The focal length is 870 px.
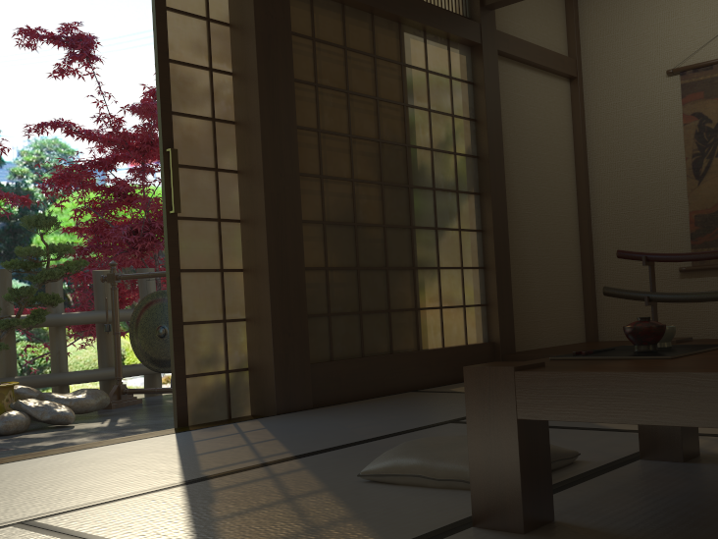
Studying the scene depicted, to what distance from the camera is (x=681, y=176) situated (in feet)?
21.0

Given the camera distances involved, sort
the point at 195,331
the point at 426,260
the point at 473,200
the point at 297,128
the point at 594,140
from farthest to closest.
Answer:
the point at 594,140 → the point at 473,200 → the point at 426,260 → the point at 297,128 → the point at 195,331

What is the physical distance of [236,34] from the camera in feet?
14.5

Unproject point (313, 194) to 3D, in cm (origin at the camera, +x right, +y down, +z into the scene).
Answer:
(-24, -40, 468)

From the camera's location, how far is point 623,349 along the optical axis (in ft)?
7.32

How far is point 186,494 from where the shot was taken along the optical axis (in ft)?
7.96

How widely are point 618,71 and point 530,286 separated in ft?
6.19

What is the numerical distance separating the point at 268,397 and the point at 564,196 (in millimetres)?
3412

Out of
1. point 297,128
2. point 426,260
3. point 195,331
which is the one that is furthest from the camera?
point 426,260

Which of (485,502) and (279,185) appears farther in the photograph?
(279,185)

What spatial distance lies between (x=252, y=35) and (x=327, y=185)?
2.91 feet

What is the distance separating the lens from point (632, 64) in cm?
667

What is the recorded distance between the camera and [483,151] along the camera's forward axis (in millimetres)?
5868

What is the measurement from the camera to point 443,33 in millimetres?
5611

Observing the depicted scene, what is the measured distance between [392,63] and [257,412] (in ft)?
7.51

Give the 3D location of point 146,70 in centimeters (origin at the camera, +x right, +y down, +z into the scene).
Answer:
(-260, -244, 1078)

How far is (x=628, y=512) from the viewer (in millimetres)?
1920

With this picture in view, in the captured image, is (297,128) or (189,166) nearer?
(189,166)

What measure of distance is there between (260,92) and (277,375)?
139 cm

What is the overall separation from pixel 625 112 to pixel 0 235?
6.81 metres

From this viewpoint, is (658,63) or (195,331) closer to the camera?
(195,331)

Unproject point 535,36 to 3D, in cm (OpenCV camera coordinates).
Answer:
(132, -175, 657)

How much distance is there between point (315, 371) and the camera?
453cm
